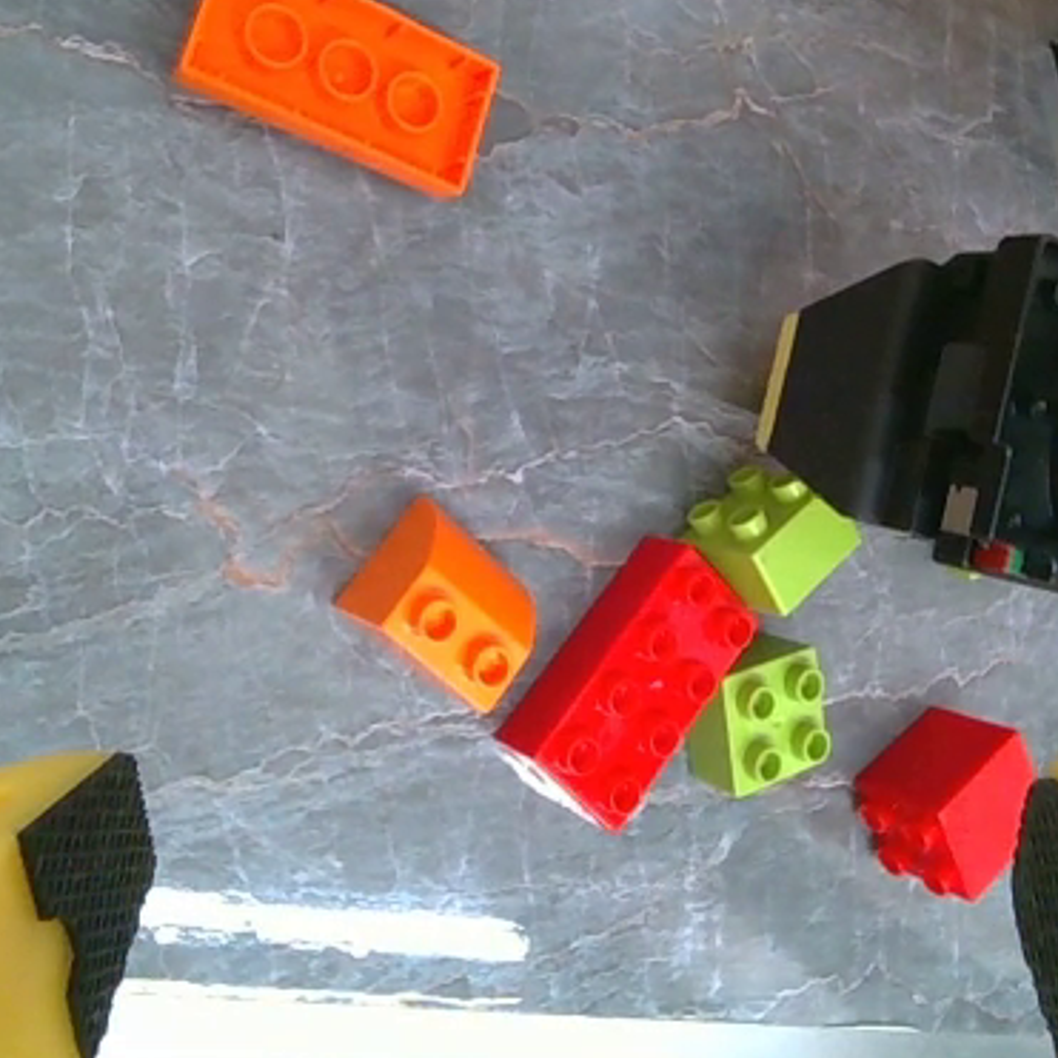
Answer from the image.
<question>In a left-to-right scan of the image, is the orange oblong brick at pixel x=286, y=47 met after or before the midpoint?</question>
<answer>before</answer>
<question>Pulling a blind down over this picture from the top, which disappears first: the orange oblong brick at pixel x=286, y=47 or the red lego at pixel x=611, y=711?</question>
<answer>the orange oblong brick</answer>
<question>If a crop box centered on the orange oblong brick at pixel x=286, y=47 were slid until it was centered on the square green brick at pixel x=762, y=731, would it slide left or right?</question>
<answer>right</answer>
